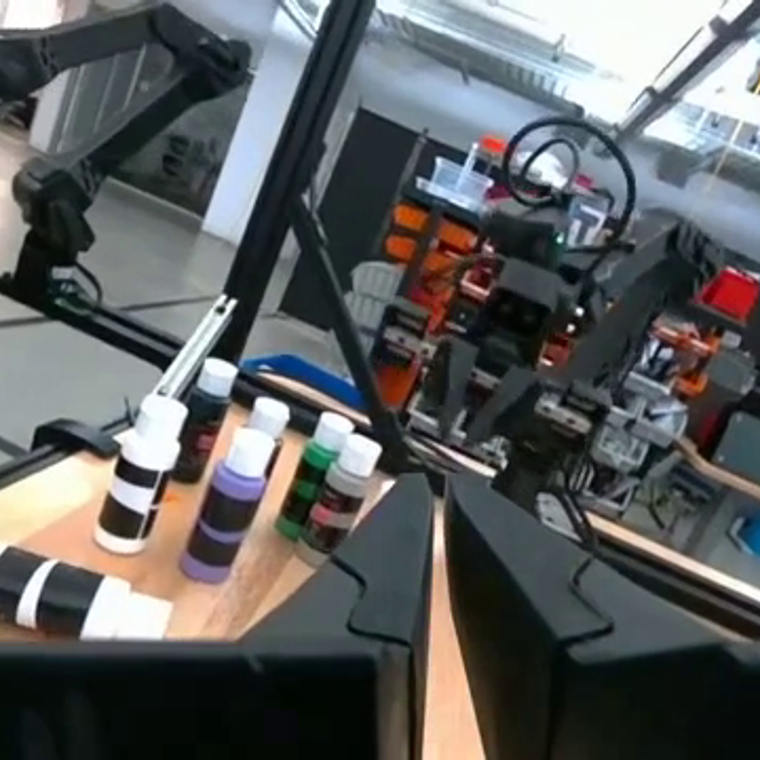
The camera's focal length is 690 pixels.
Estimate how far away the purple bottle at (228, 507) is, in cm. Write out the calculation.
True span ≈ 10.4 cm
Edge pixels: (201, 582), (257, 432)
Span in pixels = √((257 - 201)² + (582 - 432)²) = 160 px
Distance = focal length · true span / span in pixels = 690 · 10.4 / 160 = 44.9 cm
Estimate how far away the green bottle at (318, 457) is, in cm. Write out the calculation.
True span ≈ 10.1 cm
Edge pixels: (281, 530), (341, 415)
Span in pixels = √((341 - 281)² + (530 - 415)²) = 130 px
Distance = focal length · true span / span in pixels = 690 · 10.1 / 130 = 53.6 cm
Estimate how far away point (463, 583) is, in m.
0.090
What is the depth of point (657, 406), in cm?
216.6
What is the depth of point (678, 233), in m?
0.648
